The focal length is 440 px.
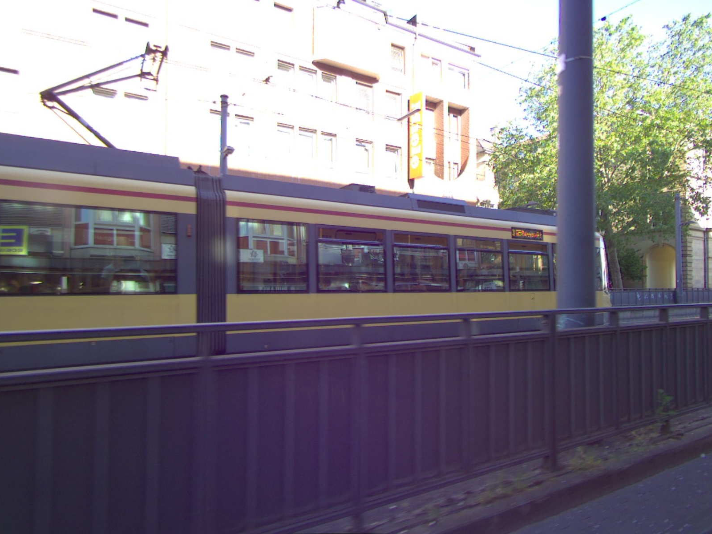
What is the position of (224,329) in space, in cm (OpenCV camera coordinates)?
(-221, 102, 730)

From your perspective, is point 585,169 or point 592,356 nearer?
point 592,356

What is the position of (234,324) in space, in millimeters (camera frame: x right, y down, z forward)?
(-2072, 935, 7395)

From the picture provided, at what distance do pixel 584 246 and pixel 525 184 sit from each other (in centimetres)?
2970

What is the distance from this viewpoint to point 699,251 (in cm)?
4146

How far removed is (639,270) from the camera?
42293mm

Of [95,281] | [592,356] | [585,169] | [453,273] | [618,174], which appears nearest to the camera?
[592,356]

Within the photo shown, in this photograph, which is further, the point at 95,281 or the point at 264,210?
the point at 264,210

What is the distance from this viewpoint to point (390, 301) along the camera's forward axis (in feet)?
30.0

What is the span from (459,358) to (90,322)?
6.34m

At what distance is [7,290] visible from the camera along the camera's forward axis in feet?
19.6

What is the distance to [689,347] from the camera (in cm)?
381

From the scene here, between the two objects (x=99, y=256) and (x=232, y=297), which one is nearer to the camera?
(x=99, y=256)

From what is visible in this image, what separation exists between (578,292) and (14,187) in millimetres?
6925

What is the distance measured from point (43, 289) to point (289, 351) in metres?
4.62

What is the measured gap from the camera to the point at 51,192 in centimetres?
612

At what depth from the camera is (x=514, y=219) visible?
11.7 metres

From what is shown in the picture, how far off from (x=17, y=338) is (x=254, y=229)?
5074 mm

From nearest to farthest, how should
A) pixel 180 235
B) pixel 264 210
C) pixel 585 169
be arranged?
pixel 585 169, pixel 180 235, pixel 264 210

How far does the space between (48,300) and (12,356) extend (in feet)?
2.68

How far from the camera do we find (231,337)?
7.33 meters

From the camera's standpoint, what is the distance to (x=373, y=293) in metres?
8.92

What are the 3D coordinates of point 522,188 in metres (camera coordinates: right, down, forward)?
(11.69, -5.35, 31.28)
